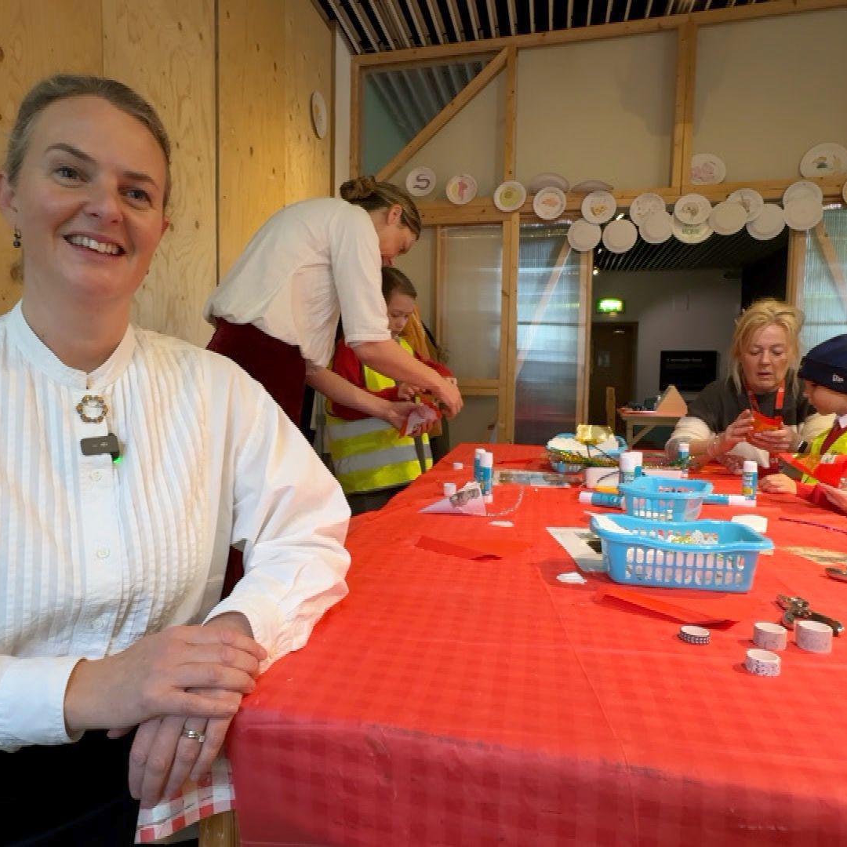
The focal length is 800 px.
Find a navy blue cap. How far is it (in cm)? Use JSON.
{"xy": [845, 362], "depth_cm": 193.3}
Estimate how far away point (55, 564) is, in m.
0.850
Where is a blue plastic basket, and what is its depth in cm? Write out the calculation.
Location: (678, 559)
Opposite edges: (603, 546), (770, 549)
Span in pixels = √((770 − 603)² + (549 − 546)²) = 167 px
Physical span ≈ 21.9 cm
Depth = focal length × physical span / span in pixels = 800 × 21.9 / 167 = 104.9 cm
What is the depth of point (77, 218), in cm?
94.2
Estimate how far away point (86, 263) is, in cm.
94.3
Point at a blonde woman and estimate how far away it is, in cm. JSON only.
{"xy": [33, 534], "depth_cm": 84.9}
